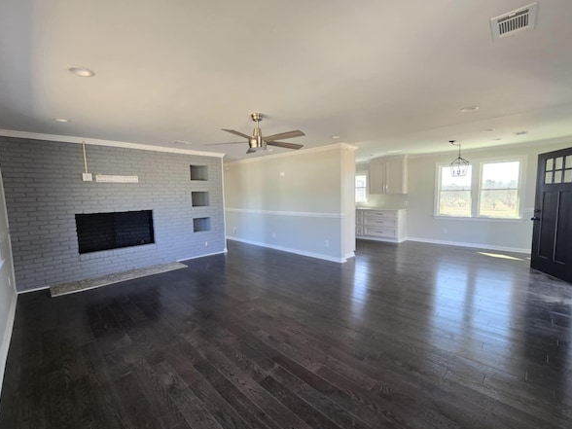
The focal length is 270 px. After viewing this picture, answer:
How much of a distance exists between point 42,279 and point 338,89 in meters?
5.28

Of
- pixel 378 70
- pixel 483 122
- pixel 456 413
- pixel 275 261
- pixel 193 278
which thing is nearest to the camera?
pixel 456 413

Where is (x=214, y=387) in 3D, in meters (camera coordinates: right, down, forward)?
(-0.55, 1.35, 2.08)

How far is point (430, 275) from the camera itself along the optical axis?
15.1ft

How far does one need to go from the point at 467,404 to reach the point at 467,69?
8.23 ft

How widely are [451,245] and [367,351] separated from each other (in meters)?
5.74

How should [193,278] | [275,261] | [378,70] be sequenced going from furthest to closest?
[275,261] > [193,278] > [378,70]

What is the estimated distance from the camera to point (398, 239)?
7.50m

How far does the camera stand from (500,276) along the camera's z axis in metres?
4.40

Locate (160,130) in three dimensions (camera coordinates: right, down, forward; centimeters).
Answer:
(-192, -127, 414)

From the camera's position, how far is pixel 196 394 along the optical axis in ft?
6.61

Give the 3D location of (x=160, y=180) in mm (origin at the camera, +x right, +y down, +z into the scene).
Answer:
(-2604, -704, 5618)

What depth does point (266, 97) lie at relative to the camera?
2710 millimetres

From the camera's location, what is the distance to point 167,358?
2470mm

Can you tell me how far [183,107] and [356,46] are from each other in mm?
2056

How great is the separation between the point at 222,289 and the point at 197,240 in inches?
95.4

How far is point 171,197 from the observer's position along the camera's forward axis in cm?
582

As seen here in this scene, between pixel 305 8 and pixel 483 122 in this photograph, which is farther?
pixel 483 122

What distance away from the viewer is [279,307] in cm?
347

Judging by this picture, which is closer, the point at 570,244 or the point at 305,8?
the point at 305,8

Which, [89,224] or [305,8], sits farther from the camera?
[89,224]

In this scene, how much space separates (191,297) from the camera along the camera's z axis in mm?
3892

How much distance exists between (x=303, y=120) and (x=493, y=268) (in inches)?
178
